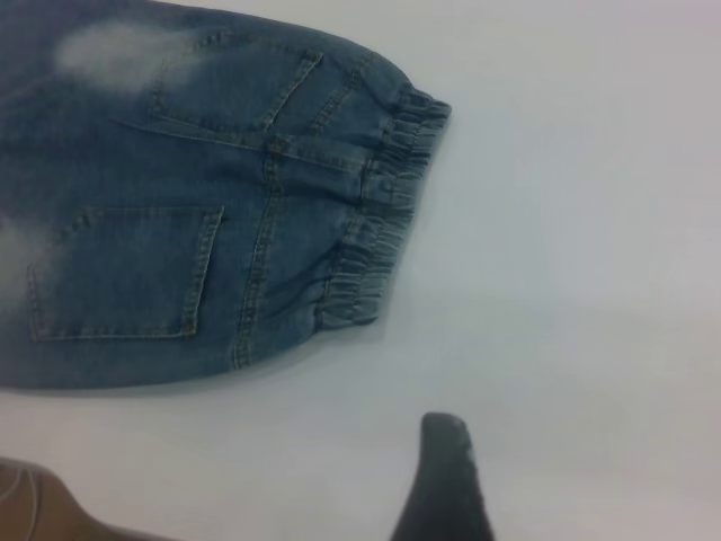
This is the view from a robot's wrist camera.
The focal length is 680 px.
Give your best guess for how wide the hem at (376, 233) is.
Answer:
4.0 cm
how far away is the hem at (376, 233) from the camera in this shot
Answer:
49.7 cm
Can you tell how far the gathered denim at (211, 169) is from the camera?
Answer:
54.6 cm
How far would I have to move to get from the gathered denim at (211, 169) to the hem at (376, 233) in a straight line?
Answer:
14.9 cm
